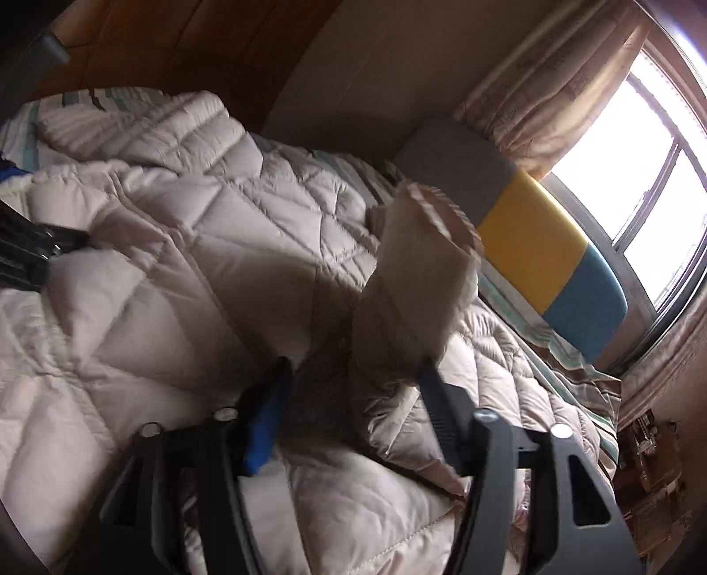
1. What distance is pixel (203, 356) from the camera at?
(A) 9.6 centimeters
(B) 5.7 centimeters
A
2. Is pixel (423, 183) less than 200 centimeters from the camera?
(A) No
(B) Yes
B
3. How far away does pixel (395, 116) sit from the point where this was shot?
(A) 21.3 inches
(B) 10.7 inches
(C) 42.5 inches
C
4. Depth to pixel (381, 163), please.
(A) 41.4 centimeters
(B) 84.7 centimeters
B
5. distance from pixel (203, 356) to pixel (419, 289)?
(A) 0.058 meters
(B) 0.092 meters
B
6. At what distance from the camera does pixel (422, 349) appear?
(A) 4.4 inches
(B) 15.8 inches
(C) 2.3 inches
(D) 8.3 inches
A
